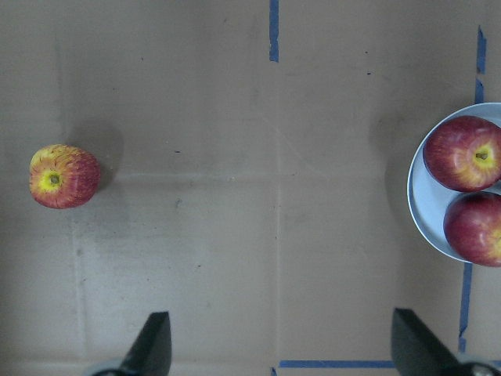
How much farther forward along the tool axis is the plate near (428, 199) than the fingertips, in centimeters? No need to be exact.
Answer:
26
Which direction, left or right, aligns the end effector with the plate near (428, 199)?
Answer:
right
